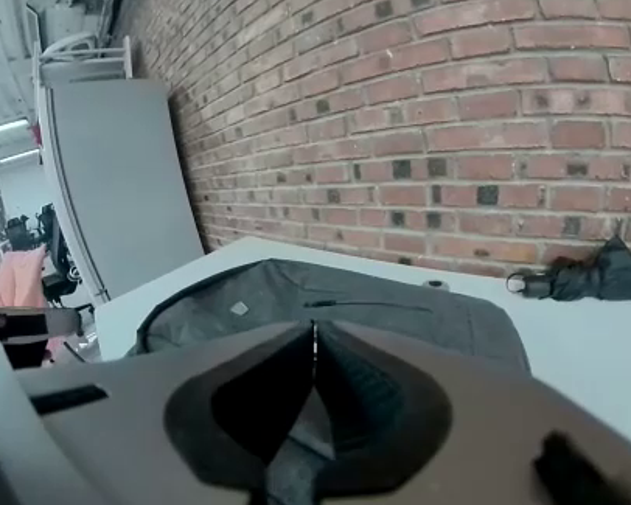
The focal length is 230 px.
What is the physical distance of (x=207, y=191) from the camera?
101.4 centimetres

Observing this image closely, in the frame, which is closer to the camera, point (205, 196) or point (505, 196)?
point (505, 196)

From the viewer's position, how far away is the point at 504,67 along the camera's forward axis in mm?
263

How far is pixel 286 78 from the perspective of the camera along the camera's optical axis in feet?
1.711

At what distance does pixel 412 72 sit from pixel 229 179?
74.8 centimetres

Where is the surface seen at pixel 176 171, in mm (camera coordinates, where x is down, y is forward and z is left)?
(-352, 945, 647)

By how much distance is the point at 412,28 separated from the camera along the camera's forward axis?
1.017ft

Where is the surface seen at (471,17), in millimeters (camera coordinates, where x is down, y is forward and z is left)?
(-406, 243, -289)

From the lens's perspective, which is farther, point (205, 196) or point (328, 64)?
point (205, 196)

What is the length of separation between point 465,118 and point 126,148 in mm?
1143

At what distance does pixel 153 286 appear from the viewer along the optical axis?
0.657 metres

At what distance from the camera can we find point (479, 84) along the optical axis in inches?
11.97

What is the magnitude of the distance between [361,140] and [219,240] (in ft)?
2.895

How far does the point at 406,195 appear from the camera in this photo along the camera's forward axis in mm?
496

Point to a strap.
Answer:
[280,470]

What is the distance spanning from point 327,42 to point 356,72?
11.4 centimetres

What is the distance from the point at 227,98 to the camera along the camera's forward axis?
2.238ft

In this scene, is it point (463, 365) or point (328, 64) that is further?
point (328, 64)
